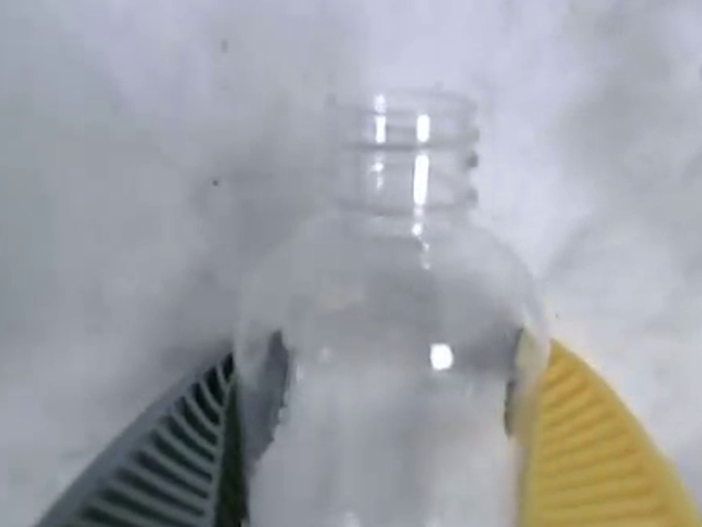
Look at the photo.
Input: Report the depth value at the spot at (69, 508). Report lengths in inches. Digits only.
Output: 4.3
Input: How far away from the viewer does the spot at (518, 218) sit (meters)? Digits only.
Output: 0.116
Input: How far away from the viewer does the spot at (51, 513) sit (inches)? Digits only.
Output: 4.3
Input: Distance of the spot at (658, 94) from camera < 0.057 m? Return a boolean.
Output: false
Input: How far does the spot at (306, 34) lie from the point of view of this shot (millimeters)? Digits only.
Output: 107
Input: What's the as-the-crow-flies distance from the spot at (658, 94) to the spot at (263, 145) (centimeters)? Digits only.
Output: 6.2
